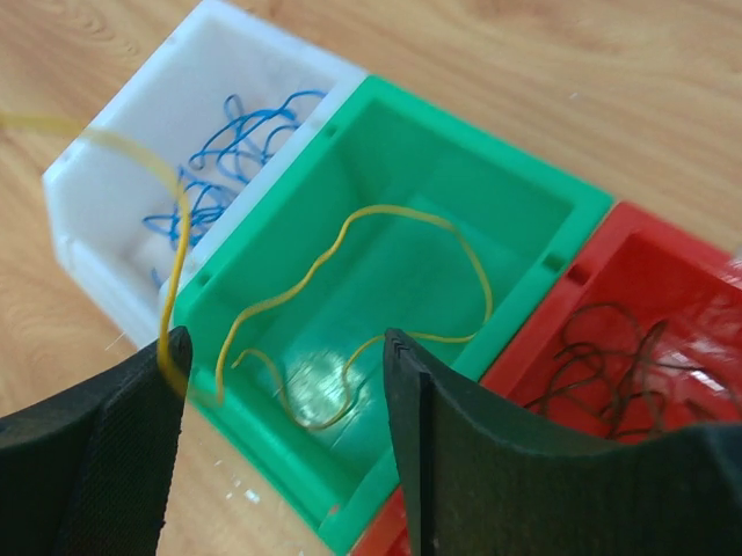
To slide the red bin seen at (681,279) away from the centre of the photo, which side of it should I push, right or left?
left
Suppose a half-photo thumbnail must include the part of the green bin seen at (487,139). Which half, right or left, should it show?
right
